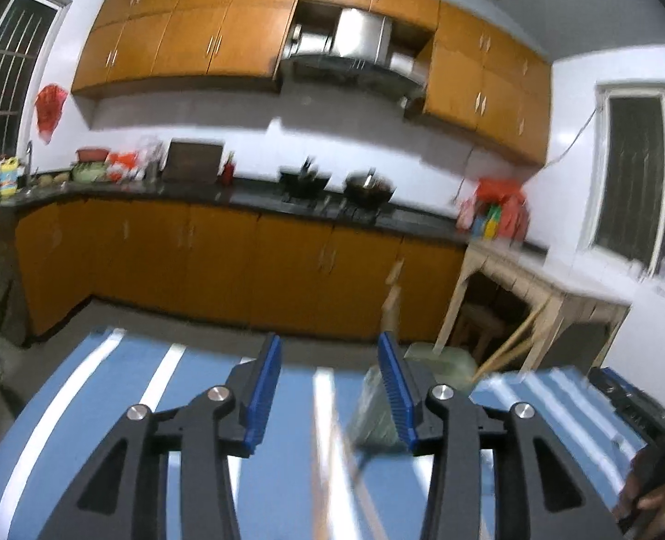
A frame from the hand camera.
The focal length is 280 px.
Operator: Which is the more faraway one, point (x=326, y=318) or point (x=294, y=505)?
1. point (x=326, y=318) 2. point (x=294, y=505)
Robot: 1.
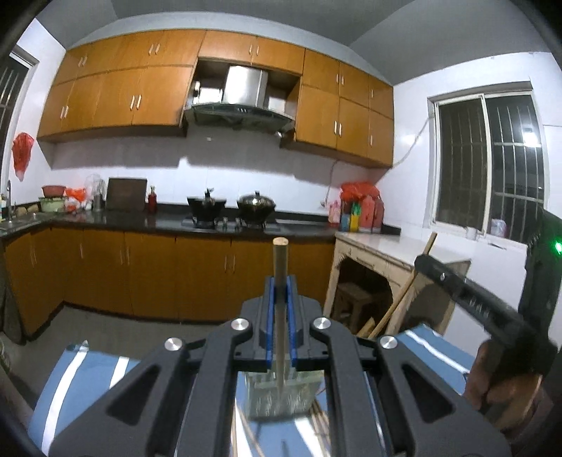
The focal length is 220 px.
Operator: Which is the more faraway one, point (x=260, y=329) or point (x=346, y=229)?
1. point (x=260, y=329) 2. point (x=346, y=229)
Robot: 2.
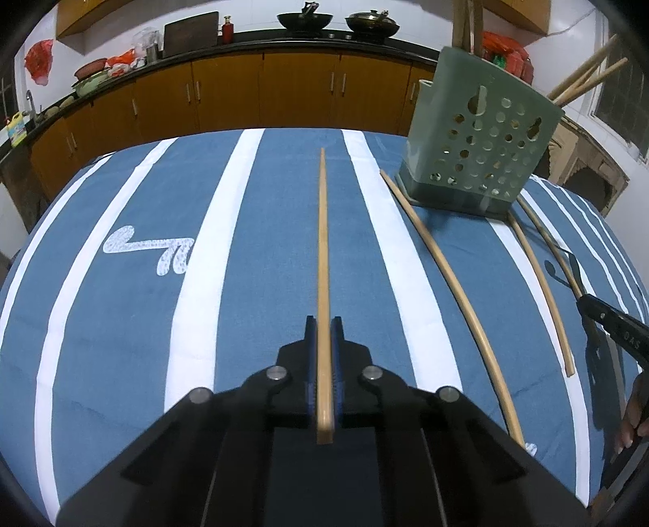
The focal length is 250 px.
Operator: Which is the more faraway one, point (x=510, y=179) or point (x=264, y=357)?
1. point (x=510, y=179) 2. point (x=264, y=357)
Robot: 1.
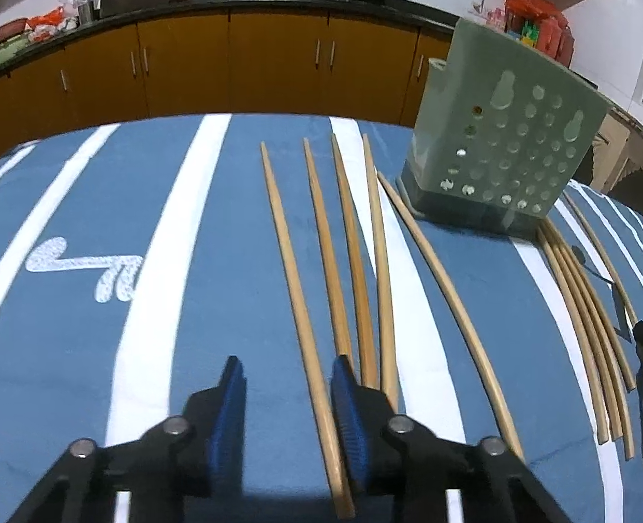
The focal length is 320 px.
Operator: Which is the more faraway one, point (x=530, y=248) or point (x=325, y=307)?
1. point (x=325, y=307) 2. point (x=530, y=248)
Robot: 2.
